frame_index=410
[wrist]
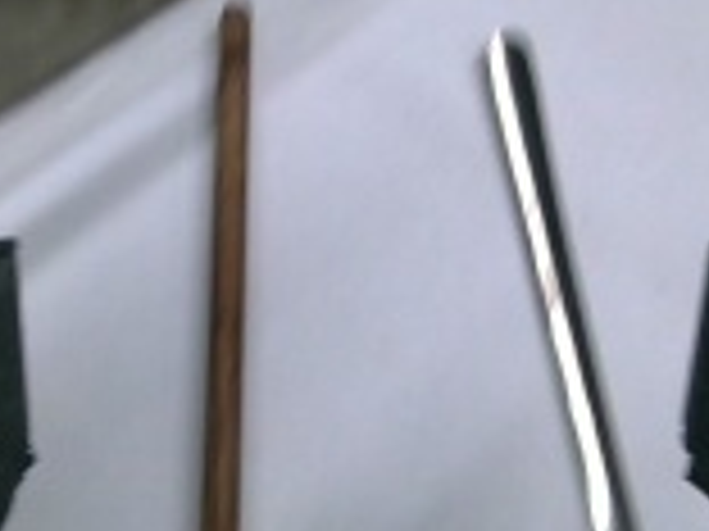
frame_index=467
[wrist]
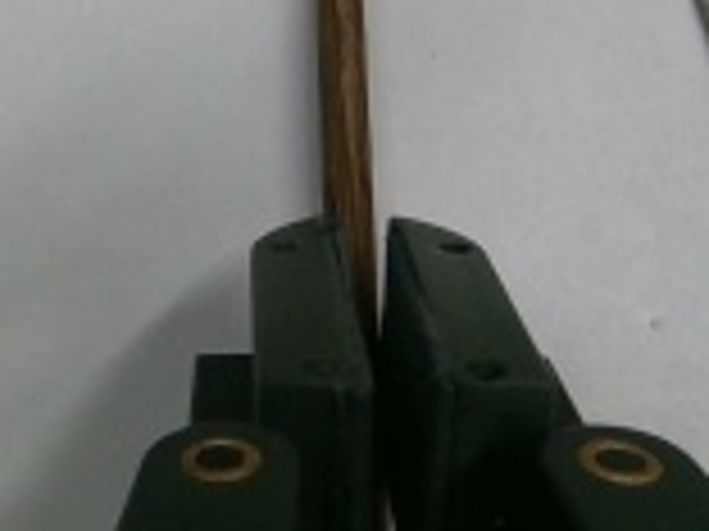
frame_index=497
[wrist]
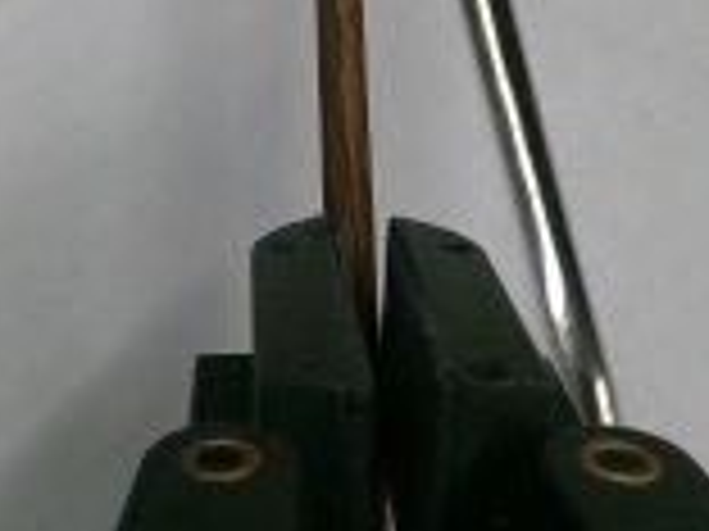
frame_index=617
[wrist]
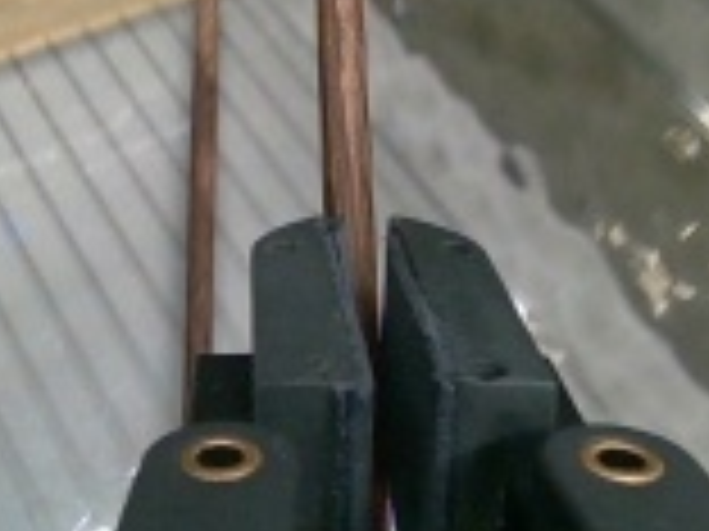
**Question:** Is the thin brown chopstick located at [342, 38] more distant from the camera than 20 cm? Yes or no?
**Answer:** No

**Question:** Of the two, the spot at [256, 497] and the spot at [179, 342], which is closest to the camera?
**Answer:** The spot at [256, 497] is nearer the lens.

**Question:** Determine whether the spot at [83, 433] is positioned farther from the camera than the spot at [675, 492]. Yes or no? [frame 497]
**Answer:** Yes

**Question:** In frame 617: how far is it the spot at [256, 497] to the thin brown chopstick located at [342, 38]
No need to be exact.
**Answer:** 6 cm or so.

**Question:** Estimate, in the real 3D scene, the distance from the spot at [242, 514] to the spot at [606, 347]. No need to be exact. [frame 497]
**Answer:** Roughly 9 cm in a straight line.

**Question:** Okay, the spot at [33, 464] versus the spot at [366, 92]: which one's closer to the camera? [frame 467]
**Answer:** The spot at [33, 464] is nearer.

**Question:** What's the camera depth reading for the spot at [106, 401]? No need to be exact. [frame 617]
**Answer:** Approximately 20 cm.

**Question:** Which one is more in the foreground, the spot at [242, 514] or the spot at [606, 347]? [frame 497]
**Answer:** The spot at [242, 514] is closer to the camera.

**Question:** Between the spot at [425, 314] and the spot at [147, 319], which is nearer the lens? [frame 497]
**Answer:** Closer: the spot at [425, 314]

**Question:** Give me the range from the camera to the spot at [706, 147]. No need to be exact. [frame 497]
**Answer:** The depth is 16 cm.

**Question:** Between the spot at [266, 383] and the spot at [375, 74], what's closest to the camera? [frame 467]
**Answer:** I'd say the spot at [266, 383].

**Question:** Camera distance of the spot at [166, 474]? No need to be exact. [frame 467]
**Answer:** Roughly 7 cm from the viewpoint.

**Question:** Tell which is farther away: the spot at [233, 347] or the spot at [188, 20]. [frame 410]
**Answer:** The spot at [188, 20] sits farther back.

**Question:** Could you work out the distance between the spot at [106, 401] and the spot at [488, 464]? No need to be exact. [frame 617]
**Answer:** I get 13 cm.

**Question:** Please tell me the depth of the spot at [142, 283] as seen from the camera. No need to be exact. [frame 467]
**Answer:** About 12 cm from the camera.

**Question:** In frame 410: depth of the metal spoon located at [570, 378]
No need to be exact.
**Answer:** 17 cm from the camera.

